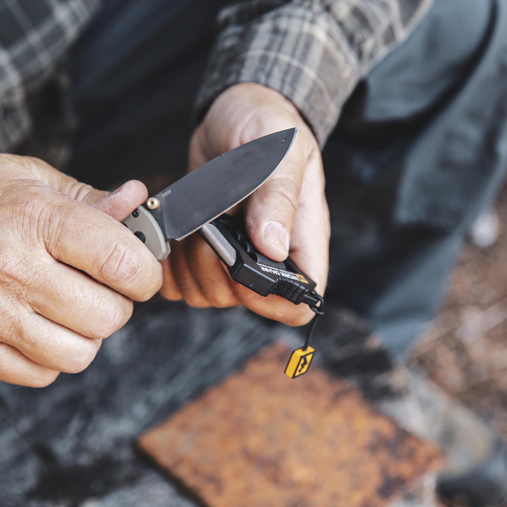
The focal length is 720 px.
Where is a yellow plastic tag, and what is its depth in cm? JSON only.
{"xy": [299, 362], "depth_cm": 35.7}
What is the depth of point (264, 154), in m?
0.345
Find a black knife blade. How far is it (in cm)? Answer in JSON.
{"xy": [208, 191], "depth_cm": 34.9}
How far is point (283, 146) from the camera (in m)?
0.342
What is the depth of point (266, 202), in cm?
36.7
